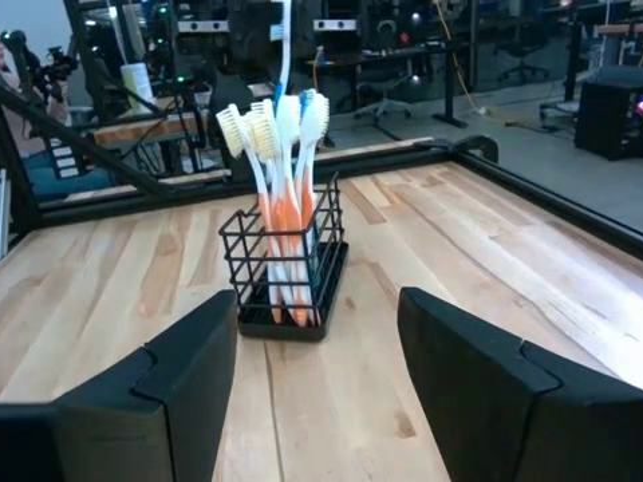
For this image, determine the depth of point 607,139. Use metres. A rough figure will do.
3.02 m or so.
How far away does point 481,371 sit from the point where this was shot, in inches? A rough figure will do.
It's 3 in away.
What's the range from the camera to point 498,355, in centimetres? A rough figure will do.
Somewhere near 7 cm.
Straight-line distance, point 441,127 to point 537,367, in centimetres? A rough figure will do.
Straight line: 430 cm.
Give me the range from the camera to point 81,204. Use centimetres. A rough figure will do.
That's 72 cm.
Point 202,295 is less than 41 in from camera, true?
yep
